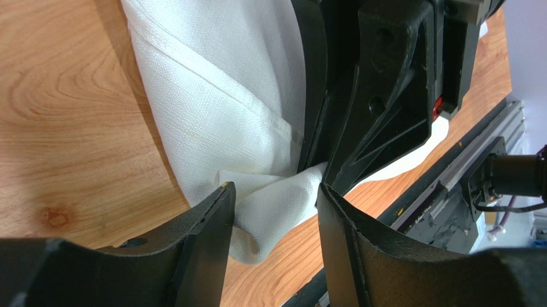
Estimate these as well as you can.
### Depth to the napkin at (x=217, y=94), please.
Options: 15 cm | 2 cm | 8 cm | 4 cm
15 cm

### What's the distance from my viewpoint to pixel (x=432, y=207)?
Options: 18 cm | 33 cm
33 cm

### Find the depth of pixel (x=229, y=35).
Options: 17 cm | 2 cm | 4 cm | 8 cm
17 cm

